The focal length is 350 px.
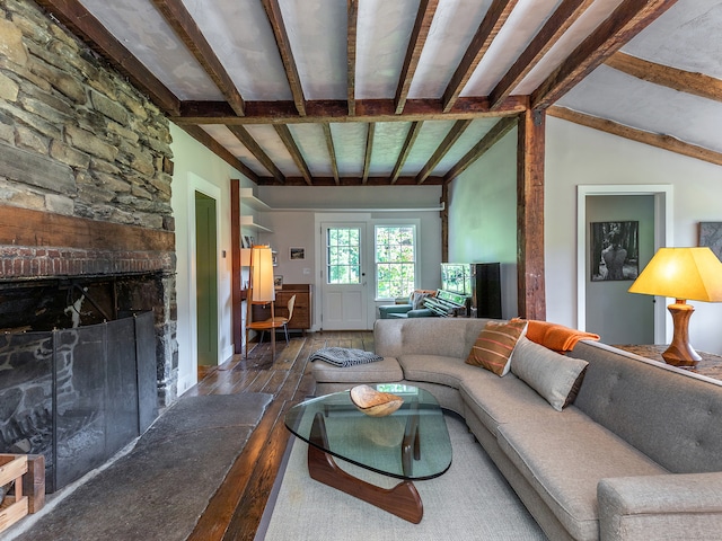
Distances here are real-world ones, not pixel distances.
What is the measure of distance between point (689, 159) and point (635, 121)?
2.36 feet

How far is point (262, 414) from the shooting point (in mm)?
2949

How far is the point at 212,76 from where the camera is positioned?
2541 millimetres

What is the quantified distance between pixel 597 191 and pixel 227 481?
393cm

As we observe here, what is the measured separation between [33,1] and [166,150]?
137 centimetres

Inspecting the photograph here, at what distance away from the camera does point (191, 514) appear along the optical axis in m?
1.79

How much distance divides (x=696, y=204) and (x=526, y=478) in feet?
11.6

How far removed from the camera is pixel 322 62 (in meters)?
2.60

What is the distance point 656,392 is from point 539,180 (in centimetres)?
214

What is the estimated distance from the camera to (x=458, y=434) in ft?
8.35

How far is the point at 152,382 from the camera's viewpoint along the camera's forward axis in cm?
277

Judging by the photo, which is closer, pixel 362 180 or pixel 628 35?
pixel 628 35

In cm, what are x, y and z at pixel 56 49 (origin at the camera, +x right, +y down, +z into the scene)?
(-171, -125, 196)

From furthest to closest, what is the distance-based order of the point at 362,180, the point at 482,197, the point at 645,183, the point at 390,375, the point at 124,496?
the point at 362,180
the point at 482,197
the point at 645,183
the point at 390,375
the point at 124,496

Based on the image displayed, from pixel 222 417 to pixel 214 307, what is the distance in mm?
1799

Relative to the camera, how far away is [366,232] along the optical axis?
6.46m

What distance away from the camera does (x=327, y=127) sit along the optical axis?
377 cm

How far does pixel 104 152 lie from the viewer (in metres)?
2.36

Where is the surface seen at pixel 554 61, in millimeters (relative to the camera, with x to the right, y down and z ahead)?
(1464, -1584, 2639)

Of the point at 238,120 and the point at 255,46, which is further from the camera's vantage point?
the point at 238,120

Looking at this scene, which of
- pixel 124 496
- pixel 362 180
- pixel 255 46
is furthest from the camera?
pixel 362 180

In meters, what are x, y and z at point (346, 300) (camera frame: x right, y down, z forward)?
(-0.26, 0.56, 6.48)
